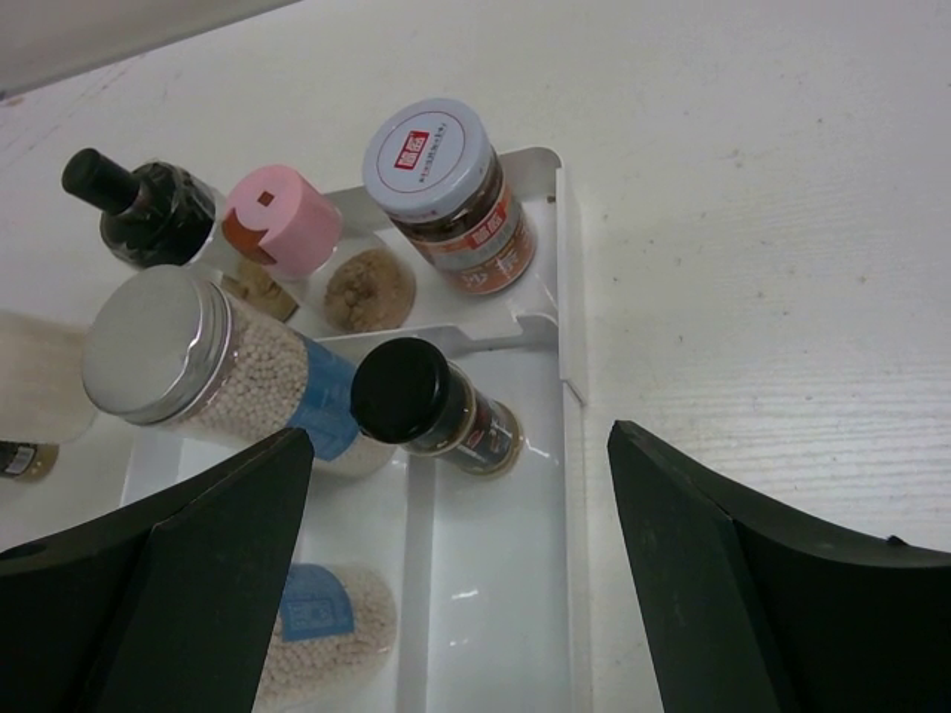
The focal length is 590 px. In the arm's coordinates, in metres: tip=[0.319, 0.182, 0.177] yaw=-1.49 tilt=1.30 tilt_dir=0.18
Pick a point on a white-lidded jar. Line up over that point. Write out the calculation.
White-lidded jar: pixel (180, 357)
Going straight down, the gripper lands at: (571, 512)
Offset right in the image: about -0.100 m
Offset up in the image: about 0.038 m
Image right, in the arm's axes = (cos(yaw), sin(yaw)) = (cos(-1.49), sin(-1.49)) = (0.081, -0.997)
Image up, in the arm's axes = (-sin(yaw), cos(yaw)) = (0.997, 0.081)
Move = offset right * image right + offset up * image up = -0.100 * (0.081, -0.997) + 0.038 * (0.997, 0.081) = (0.030, 0.103) m
New position = tip + move = (0.319, 0.182) + (0.030, 0.103) = (0.349, 0.285) m
Distance to move = sqrt(0.030^2 + 0.103^2) = 0.107 m
Already lined up (within 0.02 m)? 0.107 >= 0.02, so no
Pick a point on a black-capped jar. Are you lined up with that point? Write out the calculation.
Black-capped jar: pixel (413, 400)
Going straight down, the gripper lands at: (571, 512)
Offset right in the image: about -0.036 m
Offset up in the image: about 0.030 m
Image right, in the arm's axes = (cos(yaw), sin(yaw)) = (cos(-1.49), sin(-1.49)) = (0.081, -0.997)
Image up, in the arm's axes = (-sin(yaw), cos(yaw)) = (0.997, 0.081)
Move = offset right * image right + offset up * image up = -0.036 * (0.081, -0.997) + 0.030 * (0.997, 0.081) = (0.027, 0.038) m
New position = tip + move = (0.319, 0.182) + (0.027, 0.038) = (0.346, 0.220) m
Distance to move = sqrt(0.027^2 + 0.038^2) = 0.047 m
Lined up (within 0.02 m)? 0.047 >= 0.02, so no
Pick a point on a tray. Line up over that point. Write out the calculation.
Tray: pixel (483, 560)
Going straight down, the gripper lands at: (571, 512)
Offset right in the image: about -0.051 m
Offset up in the image: about -0.017 m
Image right, in the arm's axes = (cos(yaw), sin(yaw)) = (cos(-1.49), sin(-1.49)) = (0.081, -0.997)
Image up, in the arm's axes = (-sin(yaw), cos(yaw)) = (0.997, 0.081)
Move = offset right * image right + offset up * image up = -0.051 * (0.081, -0.997) + (-0.017) * (0.997, 0.081) = (-0.021, 0.049) m
New position = tip + move = (0.319, 0.182) + (-0.021, 0.049) = (0.298, 0.231) m
Distance to move = sqrt((-0.021)^2 + 0.049^2) = 0.053 m
Already lined up (within 0.02 m)? 0.053 >= 0.02, so no
